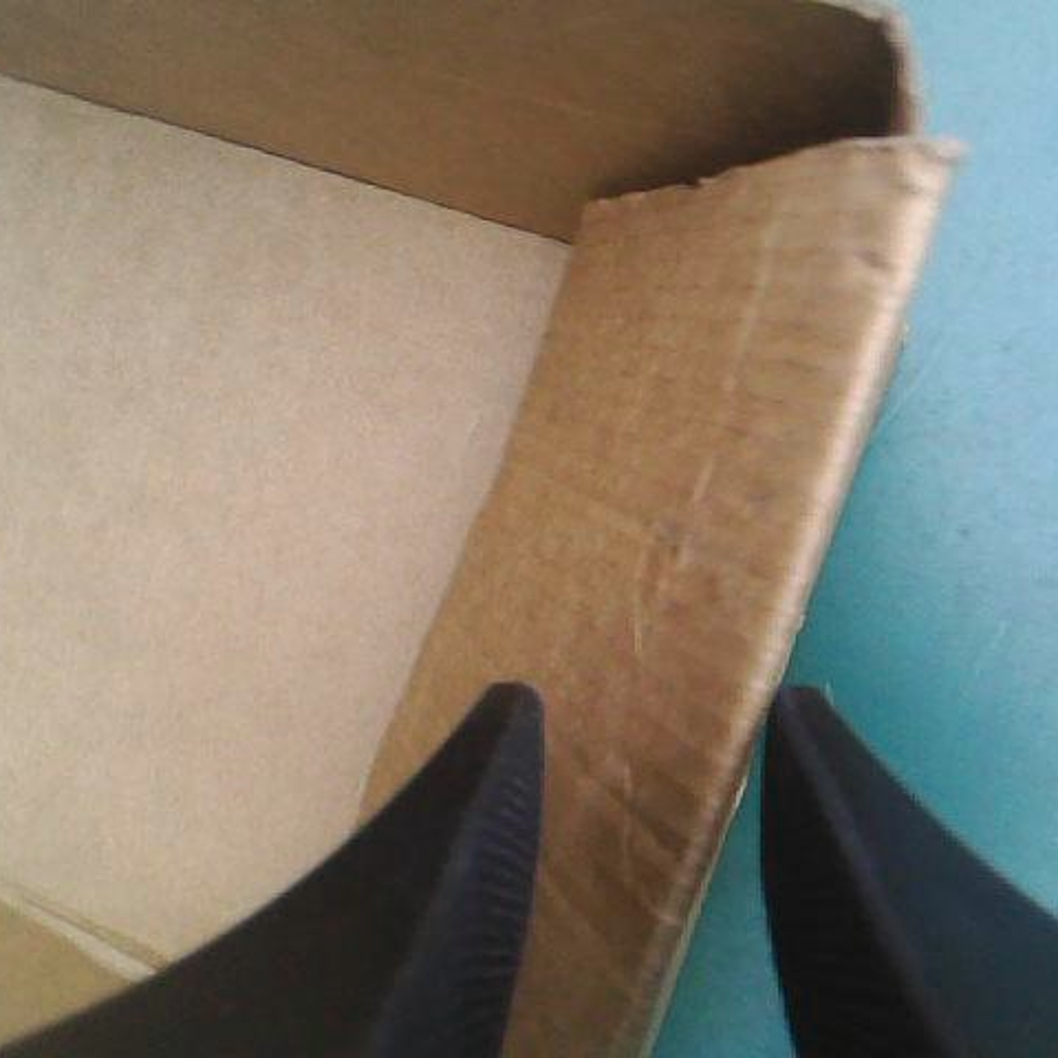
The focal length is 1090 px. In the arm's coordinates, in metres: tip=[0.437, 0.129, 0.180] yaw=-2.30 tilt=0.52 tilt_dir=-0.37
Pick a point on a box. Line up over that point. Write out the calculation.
Box: pixel (408, 353)
Spot straight below the gripper: (651, 764)
Gap right in the image ≈ -0.069 m
Gap up in the image ≈ 0.070 m
Image right, in the arm's axes = (cos(yaw), sin(yaw)) = (cos(-2.30), sin(-2.30)) = (-0.666, -0.746)
Image up, in the arm's axes = (-sin(yaw), cos(yaw)) = (0.746, -0.666)
Move = gap right * image right + gap up * image up = -0.069 * (-0.666, -0.746) + 0.070 * (0.746, -0.666) = (0.098, 0.005) m
New position = tip + move = (0.437, 0.129) + (0.098, 0.005) = (0.535, 0.134) m
Length of the move = sqrt(0.098^2 + 0.005^2) = 0.098 m
Lined up before moving (within 0.02 m)? 0.098 >= 0.02, so no
